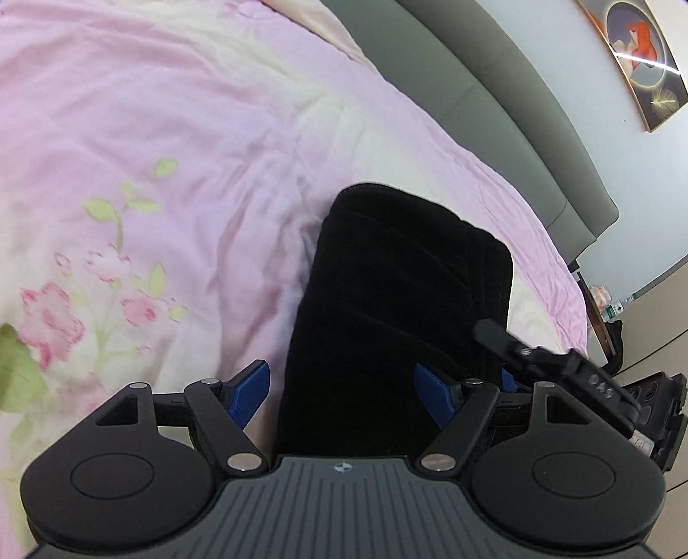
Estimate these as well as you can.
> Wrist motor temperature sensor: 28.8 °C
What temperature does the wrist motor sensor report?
28.8 °C
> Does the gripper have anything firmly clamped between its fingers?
No, its fingers are spread apart, with dark fabric lying in front of and between them.
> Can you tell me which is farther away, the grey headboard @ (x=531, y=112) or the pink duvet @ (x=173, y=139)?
The grey headboard
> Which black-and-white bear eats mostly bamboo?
The giant panda eats mostly bamboo.
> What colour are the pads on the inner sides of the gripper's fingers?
The pads are blue.
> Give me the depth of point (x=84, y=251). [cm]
12.8cm
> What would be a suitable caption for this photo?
A robot gripper reaches toward a folded dark cloth item on a floral bed.
